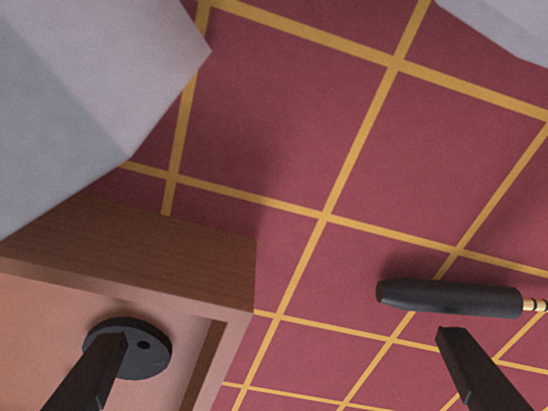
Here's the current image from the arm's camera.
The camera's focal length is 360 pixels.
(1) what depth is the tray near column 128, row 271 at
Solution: 73 mm
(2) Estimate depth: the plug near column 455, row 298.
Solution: 97 mm
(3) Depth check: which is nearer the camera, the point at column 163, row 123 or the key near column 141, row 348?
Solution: The point at column 163, row 123
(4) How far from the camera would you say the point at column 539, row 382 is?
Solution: 132 mm
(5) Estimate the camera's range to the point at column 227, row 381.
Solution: 130 mm
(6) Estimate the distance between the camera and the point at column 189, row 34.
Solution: 62 mm
